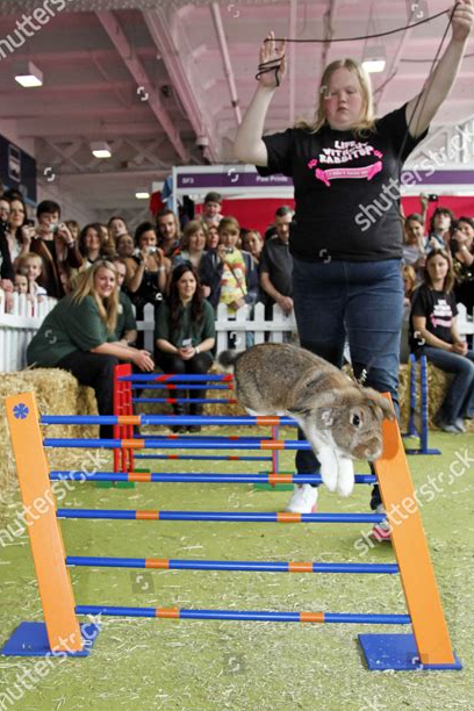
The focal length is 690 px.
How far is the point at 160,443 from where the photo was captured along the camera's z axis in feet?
6.65

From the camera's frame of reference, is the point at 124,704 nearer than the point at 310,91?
Yes

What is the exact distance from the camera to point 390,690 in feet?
5.44

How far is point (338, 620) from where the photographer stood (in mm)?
1737

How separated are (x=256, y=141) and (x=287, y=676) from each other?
64.0 inches

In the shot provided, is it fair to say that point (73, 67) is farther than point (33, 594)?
Yes

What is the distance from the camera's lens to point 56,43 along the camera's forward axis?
9529 mm

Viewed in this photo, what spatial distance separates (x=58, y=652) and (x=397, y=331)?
1.47 metres

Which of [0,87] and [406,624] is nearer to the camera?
[406,624]

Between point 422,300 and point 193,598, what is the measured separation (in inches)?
157

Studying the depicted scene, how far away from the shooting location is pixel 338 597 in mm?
2162

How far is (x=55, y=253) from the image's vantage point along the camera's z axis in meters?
6.08

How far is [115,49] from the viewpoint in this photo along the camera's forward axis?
32.0 feet

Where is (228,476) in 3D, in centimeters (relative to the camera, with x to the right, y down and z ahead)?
(-3, 36, 205)

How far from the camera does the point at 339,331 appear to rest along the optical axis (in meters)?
2.49

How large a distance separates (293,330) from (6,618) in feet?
14.0

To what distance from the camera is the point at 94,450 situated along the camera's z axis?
15.5 feet

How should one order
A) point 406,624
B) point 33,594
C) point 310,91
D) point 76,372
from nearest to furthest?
point 406,624 → point 33,594 → point 76,372 → point 310,91

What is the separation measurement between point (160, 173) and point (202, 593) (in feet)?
51.0

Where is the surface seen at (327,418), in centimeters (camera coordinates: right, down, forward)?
(26, 18, 202)

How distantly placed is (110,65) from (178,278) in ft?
22.2

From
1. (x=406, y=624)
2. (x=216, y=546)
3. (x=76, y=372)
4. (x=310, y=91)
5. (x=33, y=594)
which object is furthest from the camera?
(x=310, y=91)

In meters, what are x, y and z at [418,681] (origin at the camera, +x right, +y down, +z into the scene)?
(0.44, 0.79, 1.70)
